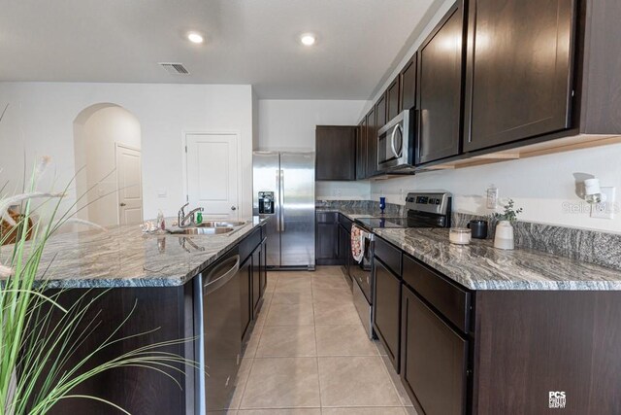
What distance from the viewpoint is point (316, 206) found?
470 centimetres

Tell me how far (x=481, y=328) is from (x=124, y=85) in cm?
492

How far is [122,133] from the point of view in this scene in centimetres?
546

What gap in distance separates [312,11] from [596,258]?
2.46 metres

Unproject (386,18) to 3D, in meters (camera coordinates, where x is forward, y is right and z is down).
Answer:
(2.48, 0.65, -1.61)

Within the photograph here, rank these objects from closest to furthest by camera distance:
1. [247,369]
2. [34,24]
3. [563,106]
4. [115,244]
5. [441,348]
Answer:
[563,106], [441,348], [115,244], [247,369], [34,24]

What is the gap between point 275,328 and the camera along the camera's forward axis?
246 cm

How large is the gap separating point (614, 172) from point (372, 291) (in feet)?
5.11

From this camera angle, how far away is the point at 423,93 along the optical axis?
199cm

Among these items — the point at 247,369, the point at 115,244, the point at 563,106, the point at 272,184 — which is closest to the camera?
the point at 563,106

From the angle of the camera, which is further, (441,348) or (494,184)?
(494,184)

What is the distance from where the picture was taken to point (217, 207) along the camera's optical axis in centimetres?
423

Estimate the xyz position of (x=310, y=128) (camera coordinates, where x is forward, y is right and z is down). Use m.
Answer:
(4.78, -0.01, -1.29)

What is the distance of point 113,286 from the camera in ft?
3.17

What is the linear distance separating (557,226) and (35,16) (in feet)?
13.4

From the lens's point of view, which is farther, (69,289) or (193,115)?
(193,115)

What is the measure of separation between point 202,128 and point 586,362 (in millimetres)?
4330

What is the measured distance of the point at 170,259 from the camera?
1.20 m

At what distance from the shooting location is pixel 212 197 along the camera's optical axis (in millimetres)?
4227

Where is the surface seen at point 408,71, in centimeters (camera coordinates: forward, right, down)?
(229, 77, -107)

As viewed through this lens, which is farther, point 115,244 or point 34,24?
point 34,24

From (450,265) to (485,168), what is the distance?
1.05 meters

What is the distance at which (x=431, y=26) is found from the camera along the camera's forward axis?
2504 millimetres
